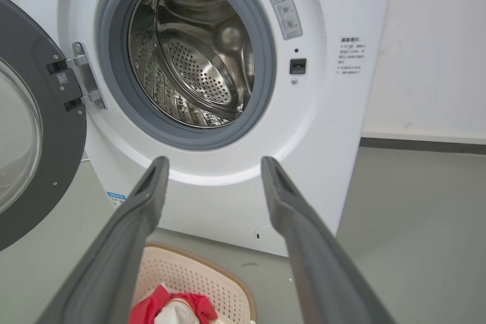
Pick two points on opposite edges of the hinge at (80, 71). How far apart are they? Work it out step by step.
Actual size ~ 11.8 cm
Edges: (71, 45), (92, 102)
Size in pixels = sqrt((92 - 71)**2 + (102 - 45)**2) = 61 px
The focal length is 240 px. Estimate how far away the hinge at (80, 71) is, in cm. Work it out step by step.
Depth = focal length * actual size / size in pixels = 240 * 11.8 / 61 = 46.4 cm
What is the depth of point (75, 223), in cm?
81.3
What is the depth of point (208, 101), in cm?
81.4
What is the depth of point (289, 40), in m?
0.332
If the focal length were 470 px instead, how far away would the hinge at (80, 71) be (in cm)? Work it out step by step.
Depth = focal length * actual size / size in pixels = 470 * 11.8 / 61 = 90.9 cm
